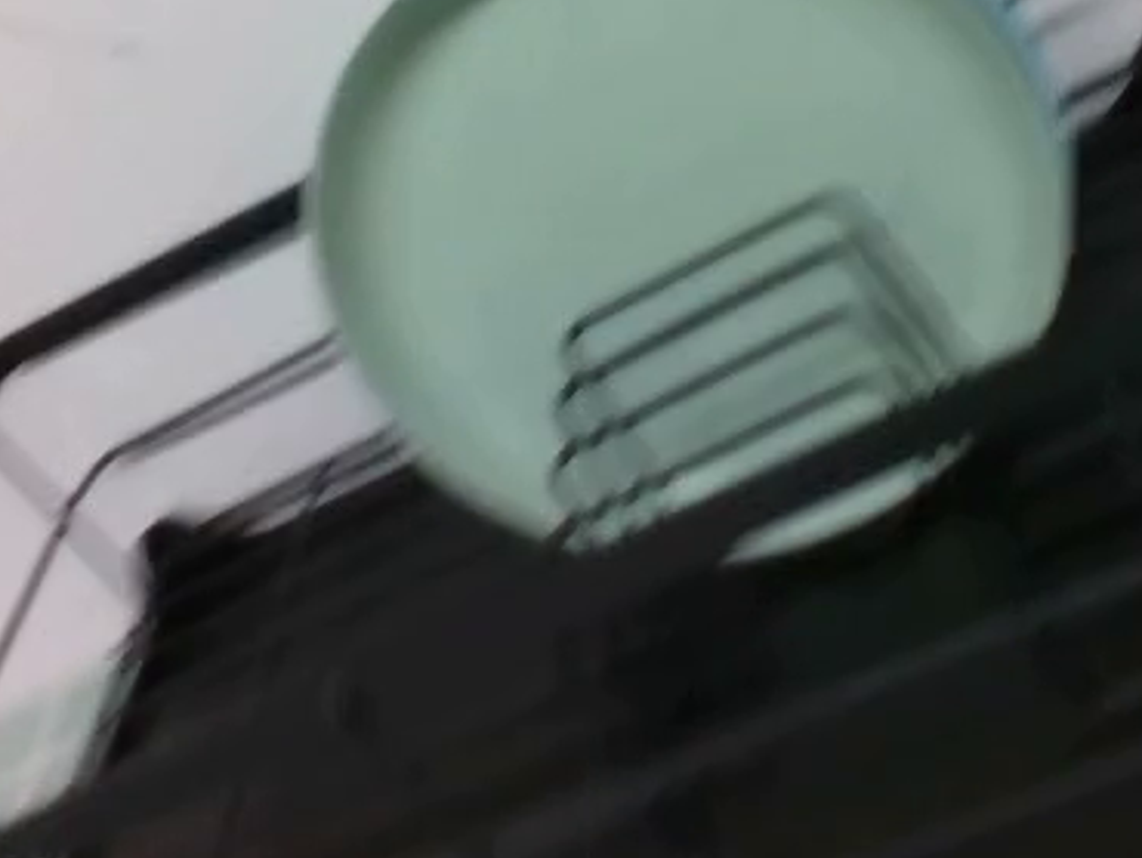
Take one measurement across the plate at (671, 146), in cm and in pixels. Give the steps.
Physical size ~ 19.2 cm
Edge pixels: (341, 330), (1015, 15)
Size in pixels = sqrt((1015 - 341)**2 + (330 - 15)**2) = 744 px
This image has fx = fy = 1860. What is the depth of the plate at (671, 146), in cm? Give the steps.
Depth = focal length * physical size / size in pixels = 1860 * 19.2 / 744 = 48.0 cm
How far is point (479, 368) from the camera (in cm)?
50.3
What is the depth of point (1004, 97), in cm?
46.1
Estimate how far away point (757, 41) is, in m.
0.478
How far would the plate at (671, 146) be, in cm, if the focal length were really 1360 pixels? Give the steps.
Depth = focal length * physical size / size in pixels = 1360 * 19.2 / 744 = 35.1 cm
